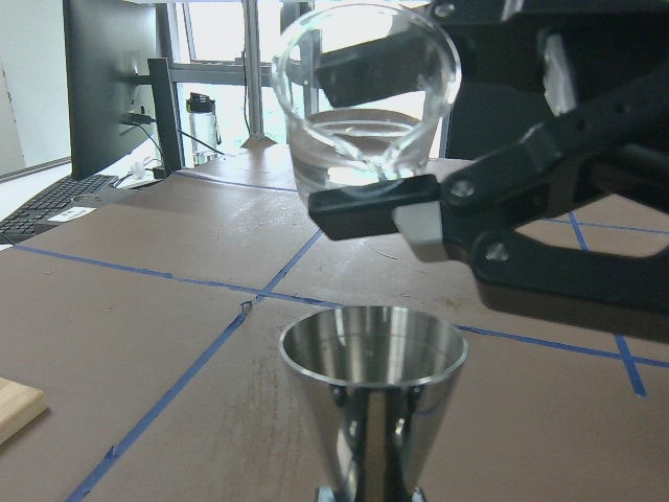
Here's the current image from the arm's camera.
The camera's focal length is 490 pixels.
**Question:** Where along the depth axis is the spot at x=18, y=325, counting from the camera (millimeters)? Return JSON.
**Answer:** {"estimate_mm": 517}

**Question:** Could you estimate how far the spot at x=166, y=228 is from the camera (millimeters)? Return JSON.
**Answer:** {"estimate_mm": 778}

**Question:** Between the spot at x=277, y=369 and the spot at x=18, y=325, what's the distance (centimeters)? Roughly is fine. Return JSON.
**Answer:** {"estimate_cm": 29}

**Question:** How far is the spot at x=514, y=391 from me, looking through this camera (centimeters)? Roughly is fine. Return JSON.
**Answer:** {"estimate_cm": 44}

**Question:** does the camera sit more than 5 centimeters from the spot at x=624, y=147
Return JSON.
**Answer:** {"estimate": true}

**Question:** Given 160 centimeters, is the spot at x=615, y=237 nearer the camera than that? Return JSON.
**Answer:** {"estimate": true}

